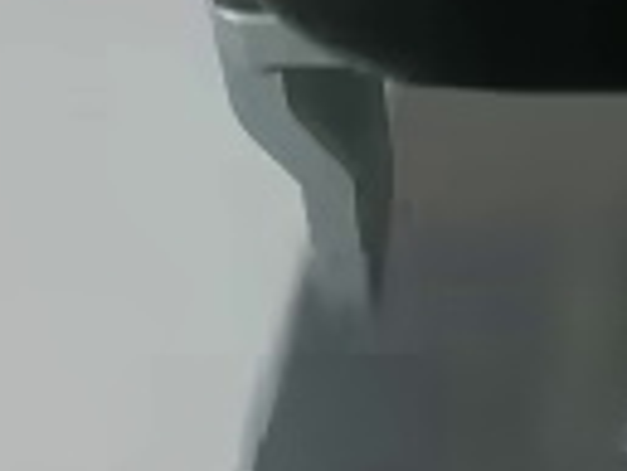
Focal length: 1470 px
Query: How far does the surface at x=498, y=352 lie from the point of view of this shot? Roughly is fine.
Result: about 8 inches
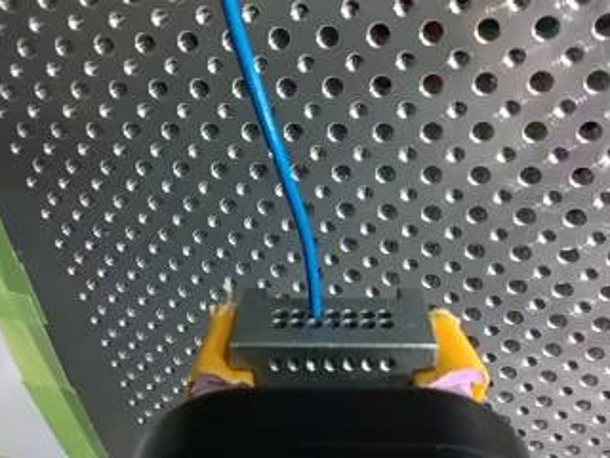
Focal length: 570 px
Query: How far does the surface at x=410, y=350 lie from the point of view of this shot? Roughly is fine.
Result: about 4 inches
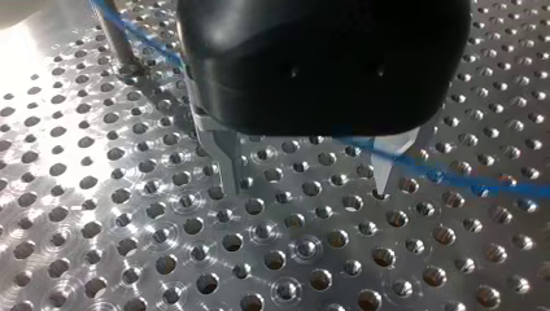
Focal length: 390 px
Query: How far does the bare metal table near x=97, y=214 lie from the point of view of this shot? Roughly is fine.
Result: about 7 inches
